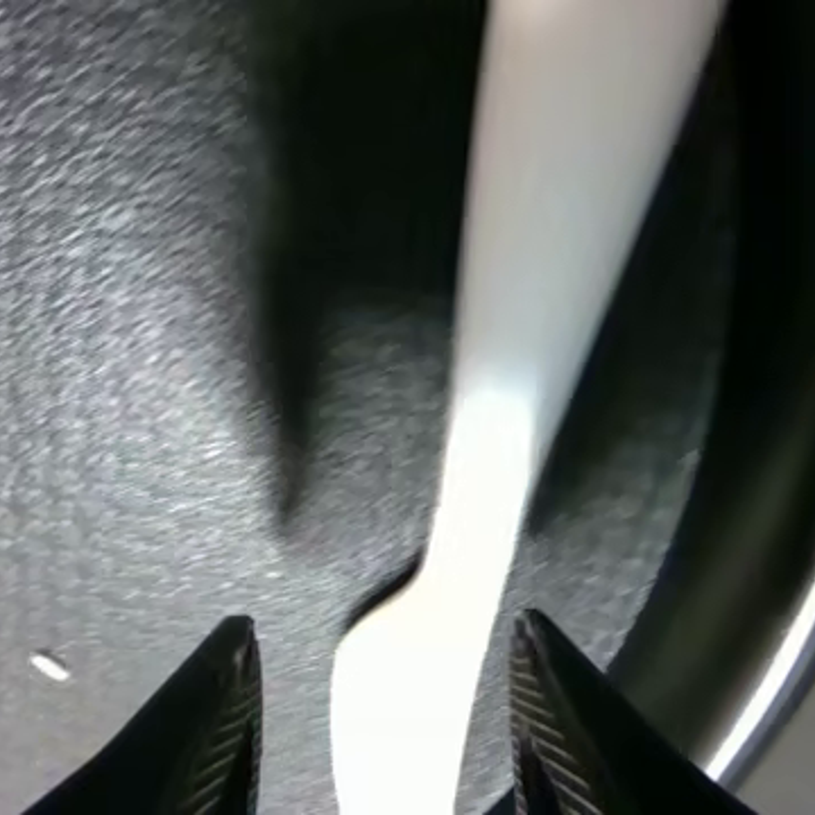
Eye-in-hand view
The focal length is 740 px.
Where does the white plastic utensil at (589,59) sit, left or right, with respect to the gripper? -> Right
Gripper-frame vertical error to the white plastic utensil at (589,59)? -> Up: 72 mm
